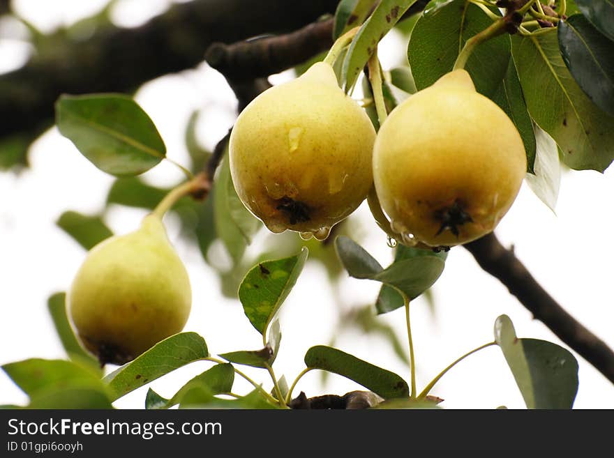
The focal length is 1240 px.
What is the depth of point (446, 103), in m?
0.43
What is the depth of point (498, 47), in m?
0.51
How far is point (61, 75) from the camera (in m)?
0.89
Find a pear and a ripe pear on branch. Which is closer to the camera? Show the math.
Pear: pixel (302, 154), depth ≈ 44.2 cm
Ripe pear on branch: pixel (130, 291), depth ≈ 59.3 cm
Comparison: 44.2 < 59.3
Closer to the camera: pear
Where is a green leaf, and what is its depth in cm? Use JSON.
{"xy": [517, 111], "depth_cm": 52.2}
